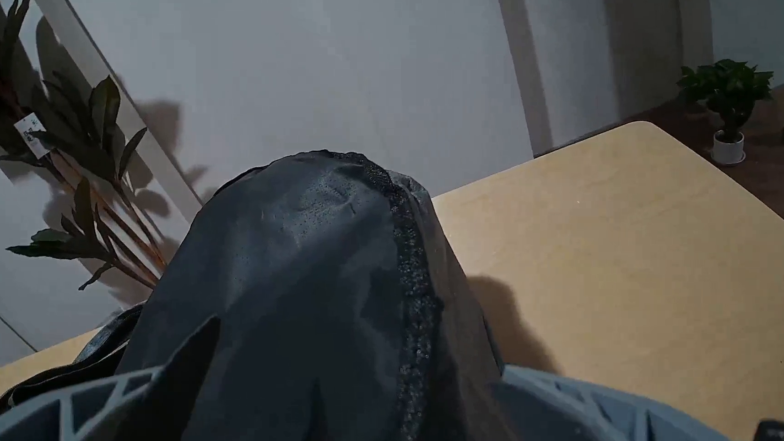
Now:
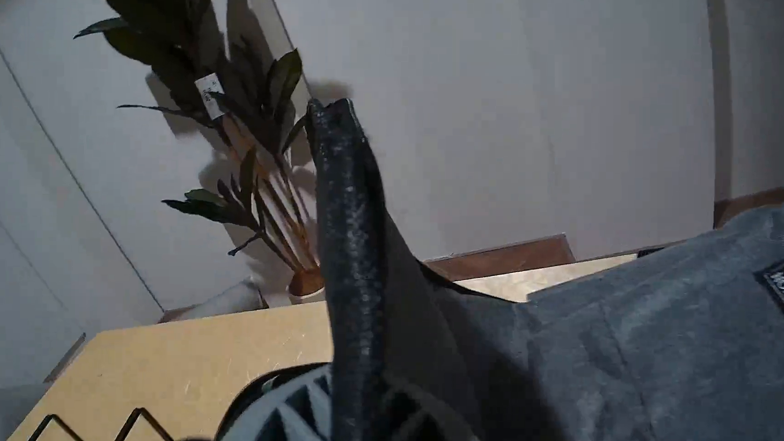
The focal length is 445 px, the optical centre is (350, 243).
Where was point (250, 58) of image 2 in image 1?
[65, 91]
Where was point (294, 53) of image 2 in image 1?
[109, 79]
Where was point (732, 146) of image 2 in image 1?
[544, 102]
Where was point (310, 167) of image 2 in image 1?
[153, 187]
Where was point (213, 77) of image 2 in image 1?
[32, 117]
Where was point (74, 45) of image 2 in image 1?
out of view
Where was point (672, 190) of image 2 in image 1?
[491, 152]
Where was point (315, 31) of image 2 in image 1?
[132, 54]
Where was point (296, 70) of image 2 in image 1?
[114, 95]
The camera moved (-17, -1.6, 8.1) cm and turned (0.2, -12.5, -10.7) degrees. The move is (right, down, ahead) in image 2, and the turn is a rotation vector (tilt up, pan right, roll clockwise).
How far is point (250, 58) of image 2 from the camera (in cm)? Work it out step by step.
Same point in image 1: (65, 91)
Lens distortion: too large to triangulate
Depth by eye ≈ 137.5 cm
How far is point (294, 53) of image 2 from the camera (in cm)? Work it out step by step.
Same point in image 1: (109, 79)
Lens distortion: too large to triangulate
Depth by eye ≈ 130.1 cm
